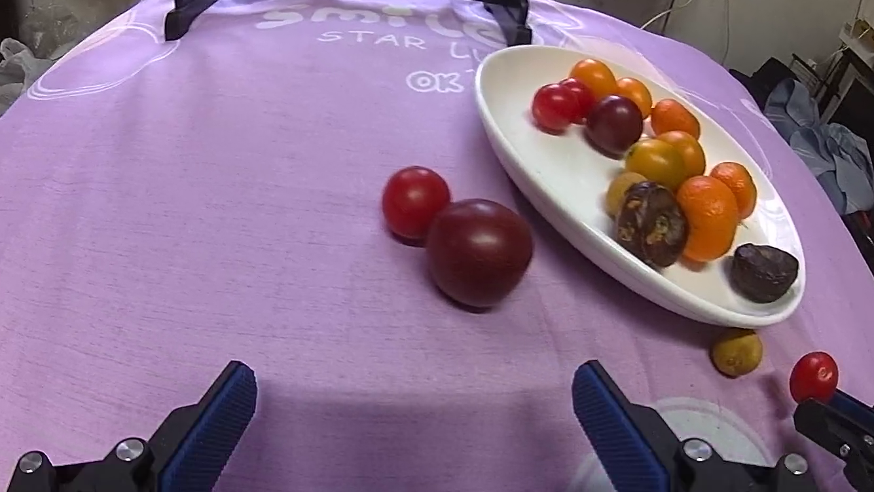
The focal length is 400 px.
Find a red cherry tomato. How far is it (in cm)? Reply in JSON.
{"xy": [417, 192], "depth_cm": 16.4}
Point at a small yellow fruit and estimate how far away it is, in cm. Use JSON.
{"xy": [737, 352], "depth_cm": 14.4}
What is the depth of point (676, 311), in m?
0.148
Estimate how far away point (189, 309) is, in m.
0.139
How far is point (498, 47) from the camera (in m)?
0.329
